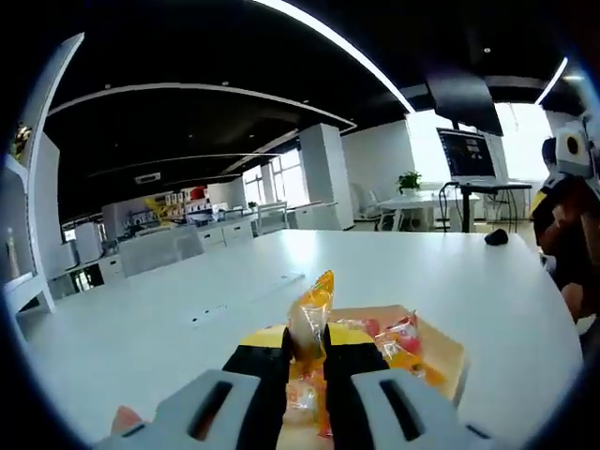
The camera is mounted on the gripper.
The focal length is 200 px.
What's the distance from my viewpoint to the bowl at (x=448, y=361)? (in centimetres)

Approximately 11.5 centimetres.

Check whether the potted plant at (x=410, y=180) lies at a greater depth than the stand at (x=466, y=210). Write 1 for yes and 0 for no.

1

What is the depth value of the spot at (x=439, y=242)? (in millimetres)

Its depth is about 500 millimetres.

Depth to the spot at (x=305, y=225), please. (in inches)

I'd estimate 125.2 inches.

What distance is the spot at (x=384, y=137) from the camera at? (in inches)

It's 162.7 inches away.

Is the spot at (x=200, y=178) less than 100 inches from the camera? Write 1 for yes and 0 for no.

0

